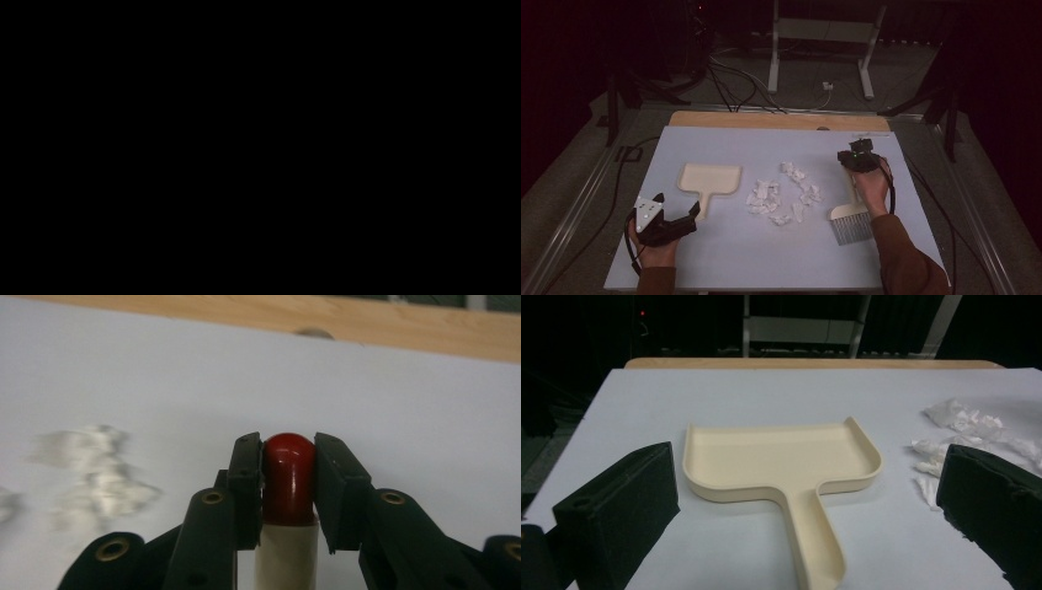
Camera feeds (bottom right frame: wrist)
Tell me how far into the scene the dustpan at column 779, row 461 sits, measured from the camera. 25.1 cm
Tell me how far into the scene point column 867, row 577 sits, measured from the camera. 17.2 cm
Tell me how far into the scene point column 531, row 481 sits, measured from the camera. 95.1 cm
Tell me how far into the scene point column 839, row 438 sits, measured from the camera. 28.7 cm
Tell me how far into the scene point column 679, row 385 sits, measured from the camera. 35.1 cm
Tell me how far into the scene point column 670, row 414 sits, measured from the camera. 29.7 cm
